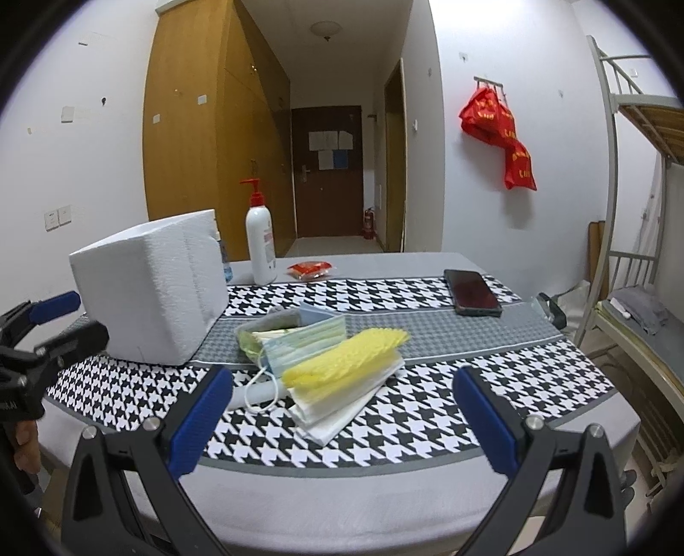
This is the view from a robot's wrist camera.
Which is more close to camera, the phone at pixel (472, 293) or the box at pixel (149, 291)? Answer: the box
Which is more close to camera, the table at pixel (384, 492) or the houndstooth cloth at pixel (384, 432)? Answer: the table
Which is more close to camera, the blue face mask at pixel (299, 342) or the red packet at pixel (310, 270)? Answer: the blue face mask
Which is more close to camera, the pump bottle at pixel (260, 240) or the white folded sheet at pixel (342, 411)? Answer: the white folded sheet
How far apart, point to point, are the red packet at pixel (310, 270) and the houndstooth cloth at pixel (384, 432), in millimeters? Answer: 347 millimeters
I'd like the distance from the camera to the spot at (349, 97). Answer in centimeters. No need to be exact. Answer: 312 centimeters
